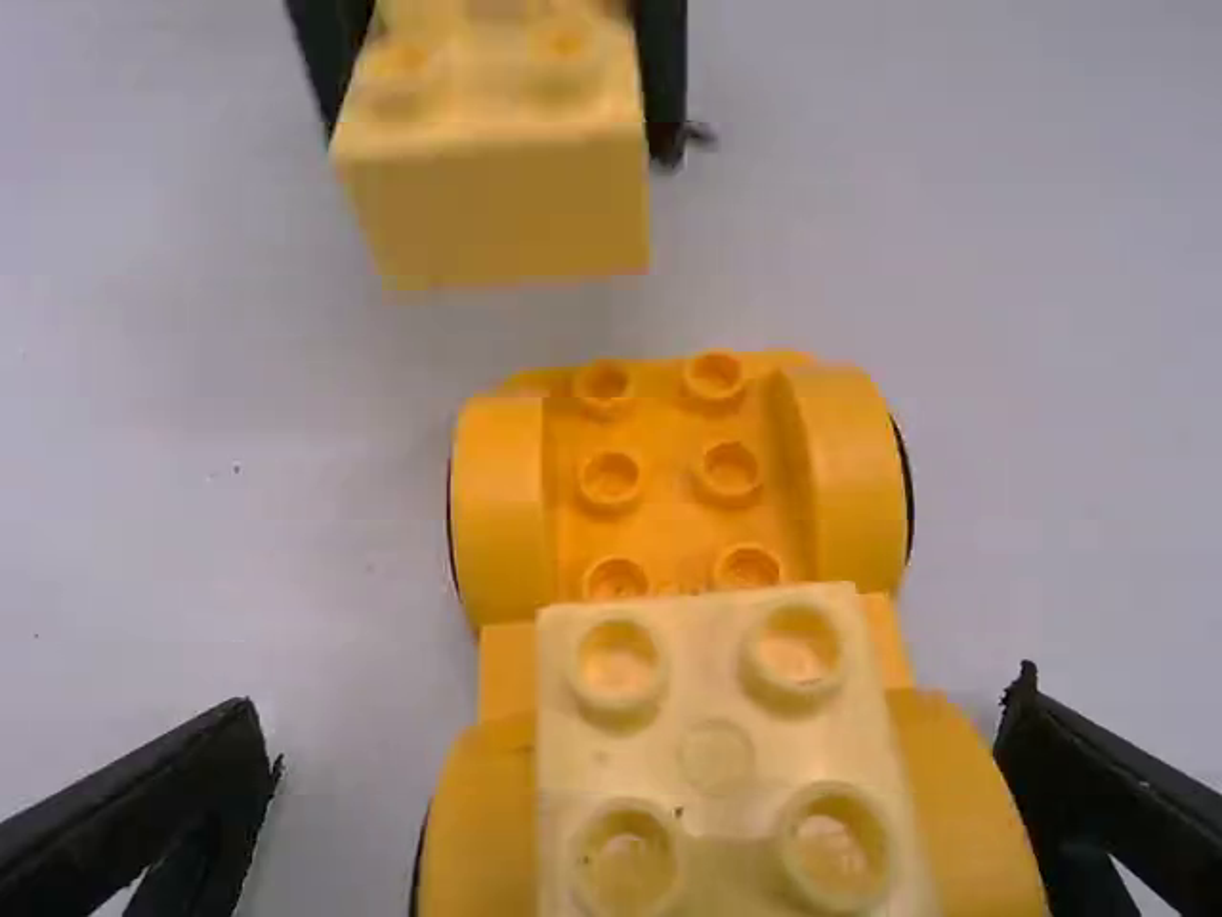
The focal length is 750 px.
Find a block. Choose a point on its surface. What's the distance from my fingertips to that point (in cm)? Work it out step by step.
Where the fingertips would meet: pixel (631, 736), depth ≈ 9.5 cm
Block: pixel (718, 765), depth ≈ 6.6 cm
Forward = object depth - fingertip depth = 6.6 - 9.5 = -2.9 cm
Right of the fingertips ≈ 0.8 cm
Down from the fingertips ≈ -0.8 cm
Straight-line distance = sqrt(forward^2 + right^2 + down^2) = sqrt((-2.9)^2 + 0.8^2 + (-0.8)^2) = 3.1 cm
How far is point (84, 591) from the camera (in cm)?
12.2
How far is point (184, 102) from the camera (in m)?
0.20
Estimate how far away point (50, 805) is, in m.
0.07
